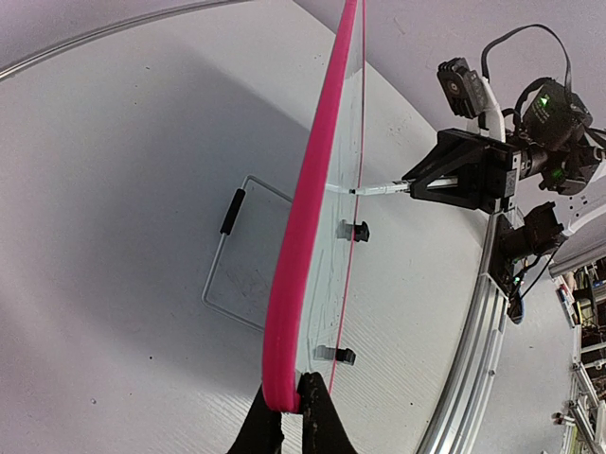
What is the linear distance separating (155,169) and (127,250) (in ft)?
0.31

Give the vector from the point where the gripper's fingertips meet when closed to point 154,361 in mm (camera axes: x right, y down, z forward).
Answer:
(-122, 70, 151)

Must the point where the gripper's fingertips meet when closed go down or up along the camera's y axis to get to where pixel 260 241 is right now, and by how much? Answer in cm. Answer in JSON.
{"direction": "up", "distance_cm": 3.0}

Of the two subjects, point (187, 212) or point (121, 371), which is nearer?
point (121, 371)

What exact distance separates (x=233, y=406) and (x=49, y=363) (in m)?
0.17

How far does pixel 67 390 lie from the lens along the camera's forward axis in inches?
7.75

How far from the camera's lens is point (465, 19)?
52.0 centimetres

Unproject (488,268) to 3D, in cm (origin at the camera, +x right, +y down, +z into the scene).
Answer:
(36.0, 8.7, 52.4)

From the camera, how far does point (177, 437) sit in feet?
0.73

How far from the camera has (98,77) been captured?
1.079ft

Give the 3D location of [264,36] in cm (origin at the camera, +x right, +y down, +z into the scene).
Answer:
(-5.5, -33.4, 51.7)

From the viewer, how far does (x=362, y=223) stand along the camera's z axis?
389 mm

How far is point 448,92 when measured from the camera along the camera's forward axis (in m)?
0.27

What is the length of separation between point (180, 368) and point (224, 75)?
38.4 centimetres

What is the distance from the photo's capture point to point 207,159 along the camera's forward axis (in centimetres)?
35.6

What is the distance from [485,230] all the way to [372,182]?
0.32 m

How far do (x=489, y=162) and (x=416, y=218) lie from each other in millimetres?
230

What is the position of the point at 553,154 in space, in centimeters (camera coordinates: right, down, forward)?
(30.1, -7.8, 28.7)

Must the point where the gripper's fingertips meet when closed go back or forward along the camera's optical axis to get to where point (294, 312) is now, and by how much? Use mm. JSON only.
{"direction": "back", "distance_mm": 36}

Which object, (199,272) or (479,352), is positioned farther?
(479,352)

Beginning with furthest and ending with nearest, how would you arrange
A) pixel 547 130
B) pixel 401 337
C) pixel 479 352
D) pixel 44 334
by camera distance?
pixel 479 352 > pixel 401 337 > pixel 547 130 > pixel 44 334

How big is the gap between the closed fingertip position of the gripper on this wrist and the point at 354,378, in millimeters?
271

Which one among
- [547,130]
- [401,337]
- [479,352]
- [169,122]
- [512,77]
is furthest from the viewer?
[512,77]

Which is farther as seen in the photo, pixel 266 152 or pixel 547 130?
pixel 266 152

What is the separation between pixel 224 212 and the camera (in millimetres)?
339

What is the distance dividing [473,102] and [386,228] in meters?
0.23

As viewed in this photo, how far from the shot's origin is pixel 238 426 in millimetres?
251
